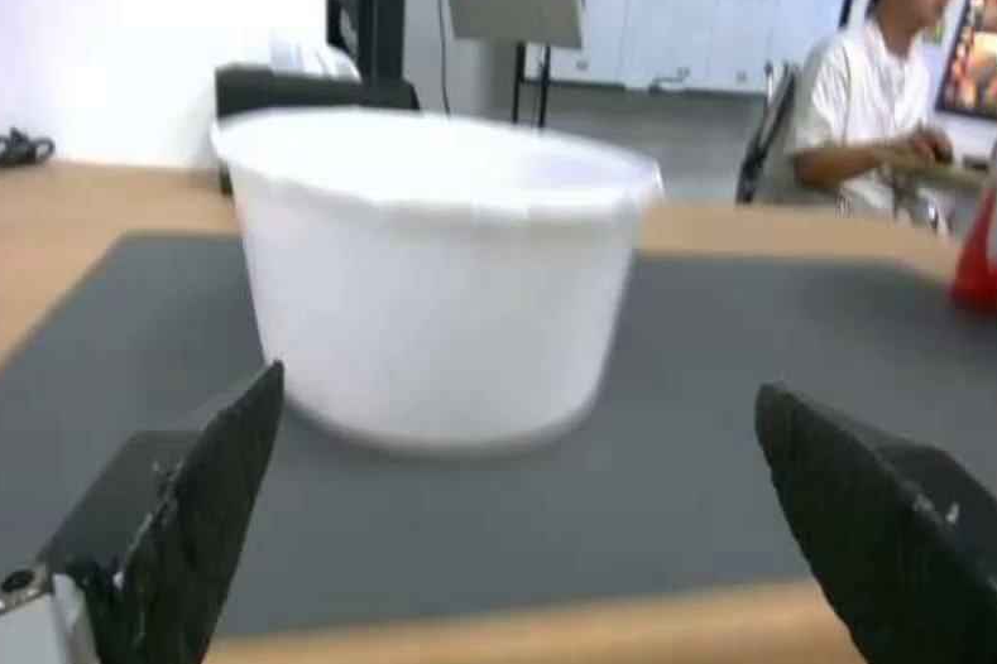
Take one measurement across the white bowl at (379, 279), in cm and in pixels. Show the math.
Real size ≈ 18.5 cm
Edge pixels: (247, 269), (620, 298)
Apparent size = √((620 - 247)² + (298 - 269)²) = 374 px
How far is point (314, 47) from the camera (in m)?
0.698
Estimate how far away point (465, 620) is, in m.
0.224
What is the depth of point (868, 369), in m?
0.451
